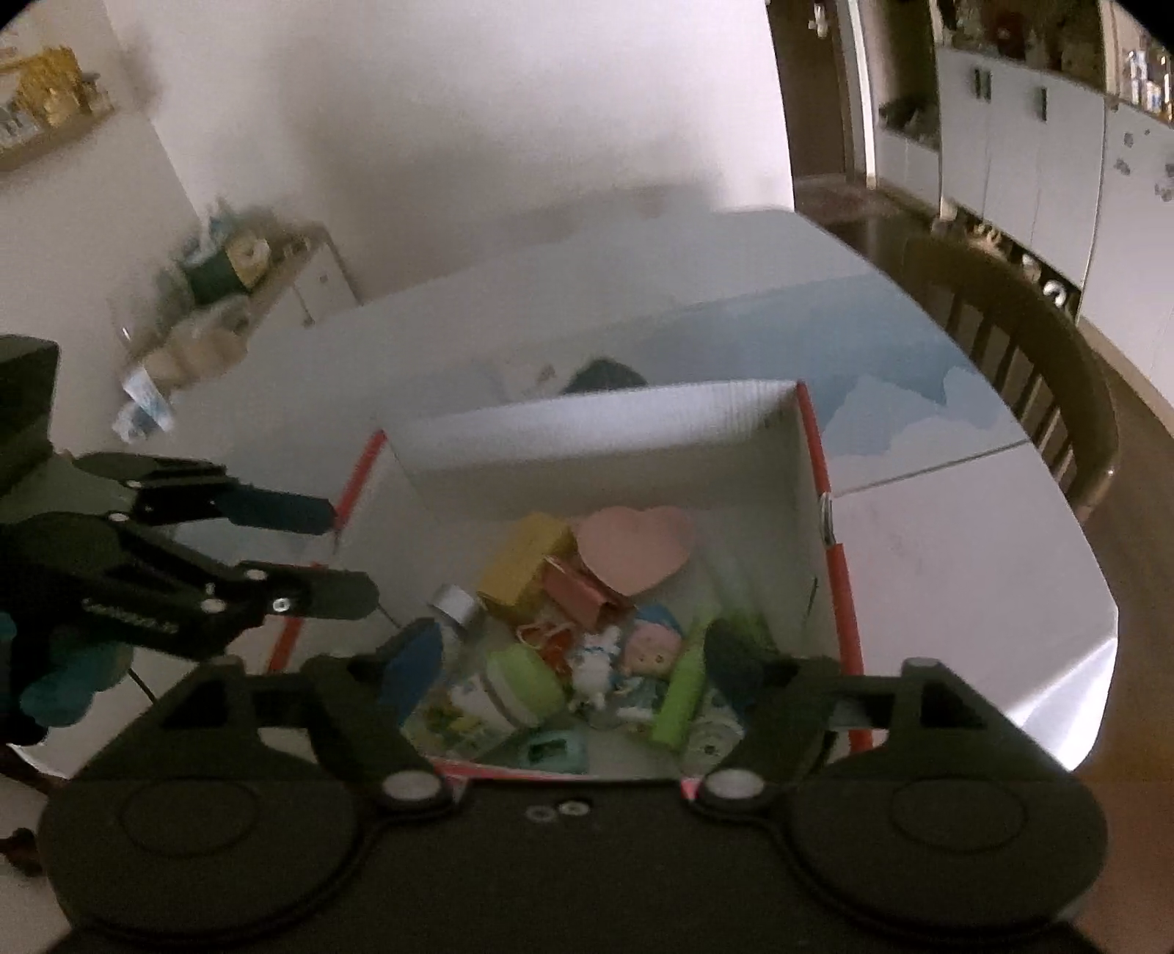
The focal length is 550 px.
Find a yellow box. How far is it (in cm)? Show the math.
Position in the image: (511, 581)
Edge pixels: (496, 615), (553, 517)
Apparent size = √((553 - 496)² + (615 - 517)²) = 113 px
Actual size ≈ 7.5 cm
Depth = focal length · actual size / apparent size = 550 · 7.5 / 113 = 36.5 cm
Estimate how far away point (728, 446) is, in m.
0.32
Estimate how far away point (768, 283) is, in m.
0.56
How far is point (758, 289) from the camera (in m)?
0.56
